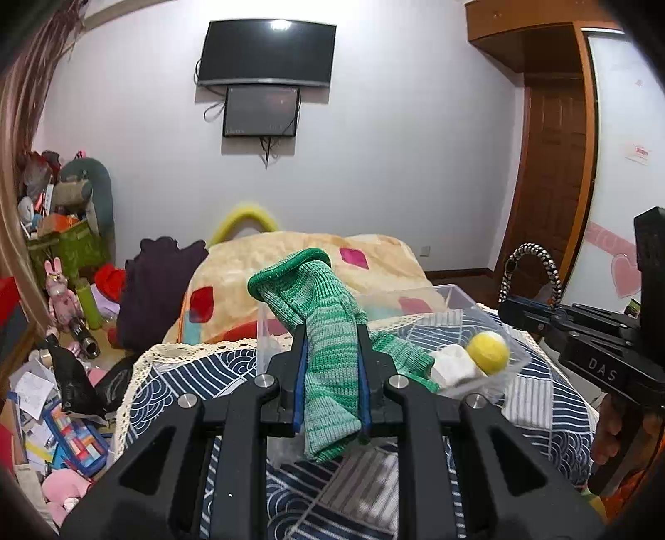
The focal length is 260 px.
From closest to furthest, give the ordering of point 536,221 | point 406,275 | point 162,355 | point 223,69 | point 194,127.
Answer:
1. point 162,355
2. point 406,275
3. point 223,69
4. point 194,127
5. point 536,221

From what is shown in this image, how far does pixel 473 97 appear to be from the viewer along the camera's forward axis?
1.412 metres

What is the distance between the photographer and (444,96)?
137.1 cm

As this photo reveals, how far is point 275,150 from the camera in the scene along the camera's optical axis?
130.3 centimetres

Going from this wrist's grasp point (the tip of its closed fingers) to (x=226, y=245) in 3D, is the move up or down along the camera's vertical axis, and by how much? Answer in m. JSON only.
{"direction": "up", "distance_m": 0.107}

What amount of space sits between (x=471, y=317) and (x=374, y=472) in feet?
0.712

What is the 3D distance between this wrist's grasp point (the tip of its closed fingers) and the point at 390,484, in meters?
0.156

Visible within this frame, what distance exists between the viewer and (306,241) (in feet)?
2.581

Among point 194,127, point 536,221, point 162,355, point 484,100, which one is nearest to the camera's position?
point 162,355

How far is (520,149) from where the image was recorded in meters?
1.624

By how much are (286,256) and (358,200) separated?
1009 mm

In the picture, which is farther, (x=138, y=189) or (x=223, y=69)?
(x=138, y=189)

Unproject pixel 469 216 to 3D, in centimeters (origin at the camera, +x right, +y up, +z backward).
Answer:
(113.0, 43.4, -187.7)

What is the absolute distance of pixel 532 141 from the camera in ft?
4.863

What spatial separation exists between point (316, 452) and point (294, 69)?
151.1 centimetres

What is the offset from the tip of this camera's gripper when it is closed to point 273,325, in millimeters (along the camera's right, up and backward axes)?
(-70, -31, -158)

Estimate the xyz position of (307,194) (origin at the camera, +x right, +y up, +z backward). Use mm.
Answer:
(-153, 441, -1469)

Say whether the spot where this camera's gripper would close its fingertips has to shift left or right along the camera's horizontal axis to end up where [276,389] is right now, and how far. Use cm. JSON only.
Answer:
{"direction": "left", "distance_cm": 1.8}

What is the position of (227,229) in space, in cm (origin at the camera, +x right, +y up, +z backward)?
(-62.1, 22.6, -139.7)

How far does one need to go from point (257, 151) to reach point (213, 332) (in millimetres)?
1123

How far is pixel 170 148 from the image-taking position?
1.106 m

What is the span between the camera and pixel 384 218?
1.680 meters

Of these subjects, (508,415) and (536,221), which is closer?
(508,415)

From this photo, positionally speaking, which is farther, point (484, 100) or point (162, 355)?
point (484, 100)

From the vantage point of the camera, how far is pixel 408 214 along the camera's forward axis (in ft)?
5.642

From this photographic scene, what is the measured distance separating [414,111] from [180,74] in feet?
4.804

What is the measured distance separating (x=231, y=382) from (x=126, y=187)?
5.025 ft
